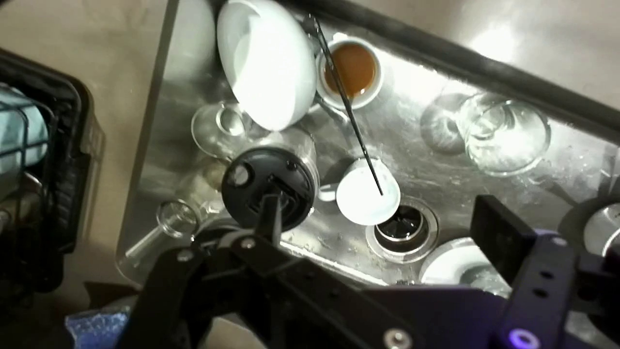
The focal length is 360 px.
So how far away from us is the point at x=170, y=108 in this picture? I'd say 446mm.
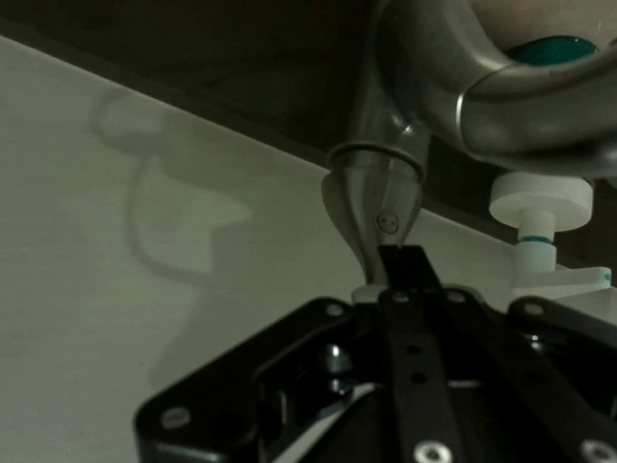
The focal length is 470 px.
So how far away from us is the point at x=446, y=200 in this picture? I'd say 354mm.
